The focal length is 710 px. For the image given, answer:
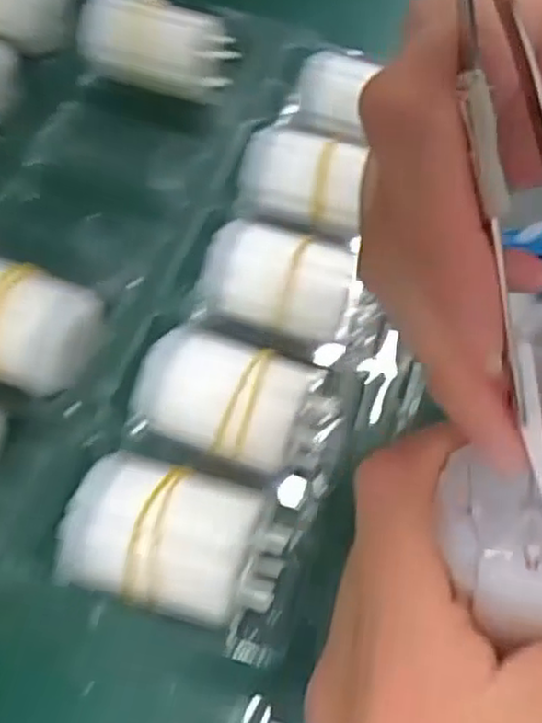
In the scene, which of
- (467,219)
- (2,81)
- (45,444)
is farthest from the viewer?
(2,81)

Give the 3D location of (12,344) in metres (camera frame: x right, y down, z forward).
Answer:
(-0.091, -0.006, 0.259)

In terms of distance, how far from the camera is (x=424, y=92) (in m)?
0.10

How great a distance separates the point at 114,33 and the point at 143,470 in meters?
0.21

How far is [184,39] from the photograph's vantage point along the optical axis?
12.96 inches

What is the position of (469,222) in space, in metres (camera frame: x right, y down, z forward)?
(0.031, -0.022, 0.110)

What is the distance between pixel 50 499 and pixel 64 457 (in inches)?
0.61

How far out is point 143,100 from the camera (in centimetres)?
34.8

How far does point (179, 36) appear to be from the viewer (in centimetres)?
32.9

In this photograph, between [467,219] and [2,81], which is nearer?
[467,219]

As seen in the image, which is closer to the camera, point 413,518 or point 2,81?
point 413,518

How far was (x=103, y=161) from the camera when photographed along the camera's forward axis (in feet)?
1.09

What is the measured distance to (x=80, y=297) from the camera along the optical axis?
26.7 cm

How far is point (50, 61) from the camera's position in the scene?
0.34m

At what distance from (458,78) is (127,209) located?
239mm

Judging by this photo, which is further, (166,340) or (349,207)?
(349,207)

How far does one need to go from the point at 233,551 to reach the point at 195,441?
0.138 ft

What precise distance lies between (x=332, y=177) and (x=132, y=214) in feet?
0.31

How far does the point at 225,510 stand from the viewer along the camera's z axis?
228 millimetres

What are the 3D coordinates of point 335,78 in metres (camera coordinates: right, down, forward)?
(0.029, -0.127, 0.311)

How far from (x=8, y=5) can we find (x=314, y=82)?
5.88 inches

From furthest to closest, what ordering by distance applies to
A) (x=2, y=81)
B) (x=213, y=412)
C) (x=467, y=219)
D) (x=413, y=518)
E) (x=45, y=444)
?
(x=2, y=81), (x=45, y=444), (x=213, y=412), (x=413, y=518), (x=467, y=219)

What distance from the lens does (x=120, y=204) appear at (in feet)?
1.06
